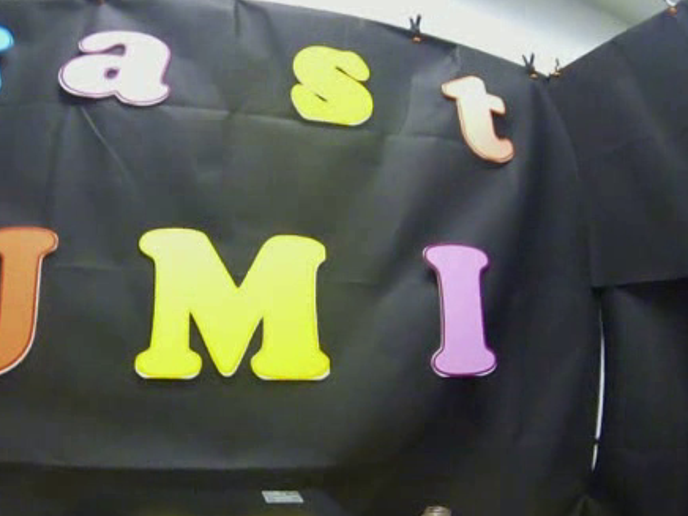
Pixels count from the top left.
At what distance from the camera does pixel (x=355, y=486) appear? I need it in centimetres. About 83.4cm.
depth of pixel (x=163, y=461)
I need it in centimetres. About 72.4cm.
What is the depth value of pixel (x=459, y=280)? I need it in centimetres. I'd say 102.0cm.
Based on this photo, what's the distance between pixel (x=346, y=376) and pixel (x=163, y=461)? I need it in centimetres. The distance is about 36.9cm.
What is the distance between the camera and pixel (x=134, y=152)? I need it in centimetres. Pixel (x=134, y=152) sits about 88.2cm away.
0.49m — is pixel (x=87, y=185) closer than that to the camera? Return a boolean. false
